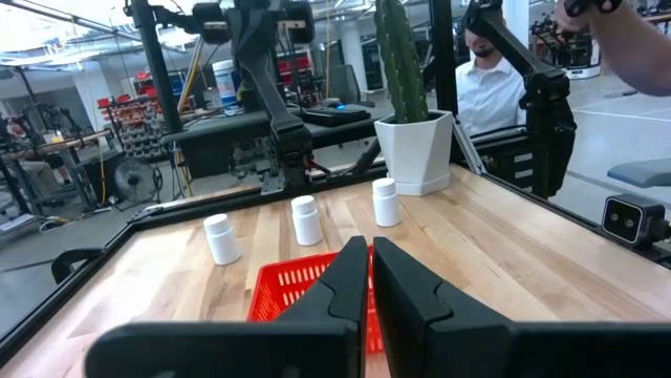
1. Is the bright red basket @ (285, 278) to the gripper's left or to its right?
left
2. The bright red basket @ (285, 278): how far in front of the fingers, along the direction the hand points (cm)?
20.7
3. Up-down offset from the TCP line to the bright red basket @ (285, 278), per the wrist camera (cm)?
15.1 down
